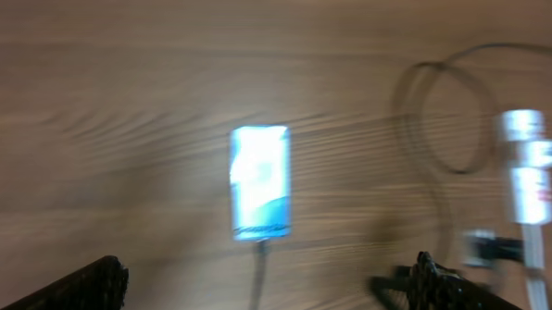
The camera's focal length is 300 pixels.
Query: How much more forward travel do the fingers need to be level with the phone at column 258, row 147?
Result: 323 millimetres.
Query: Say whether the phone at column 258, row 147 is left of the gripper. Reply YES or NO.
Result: YES.
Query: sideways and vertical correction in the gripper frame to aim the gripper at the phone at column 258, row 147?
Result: Left: 18 millimetres, then down: 90 millimetres.
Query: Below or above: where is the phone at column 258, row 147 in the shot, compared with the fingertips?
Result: Above.
